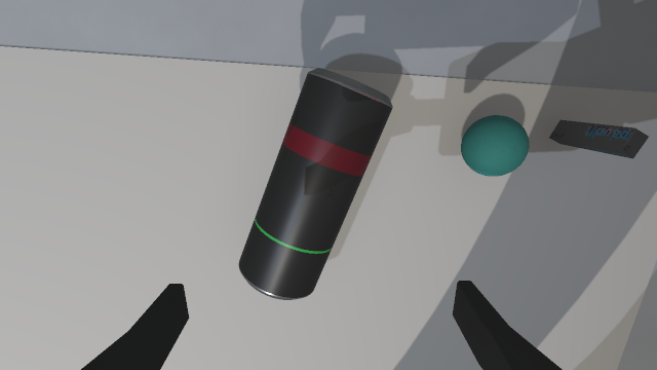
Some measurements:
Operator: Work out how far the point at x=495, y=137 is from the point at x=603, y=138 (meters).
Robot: 0.065 metres
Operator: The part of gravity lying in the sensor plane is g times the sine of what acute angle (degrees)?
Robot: 17°
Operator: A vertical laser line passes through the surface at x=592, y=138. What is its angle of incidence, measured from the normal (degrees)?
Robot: 90°
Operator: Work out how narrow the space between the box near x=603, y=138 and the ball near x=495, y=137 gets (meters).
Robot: 0.033 metres
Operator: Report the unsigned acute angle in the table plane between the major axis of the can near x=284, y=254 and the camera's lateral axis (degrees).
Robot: 68°
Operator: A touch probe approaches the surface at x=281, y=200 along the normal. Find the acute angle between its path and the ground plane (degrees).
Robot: 52°
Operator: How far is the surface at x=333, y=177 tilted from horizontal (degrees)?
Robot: 11°
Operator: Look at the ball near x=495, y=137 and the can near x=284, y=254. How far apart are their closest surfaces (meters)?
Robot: 0.056 metres
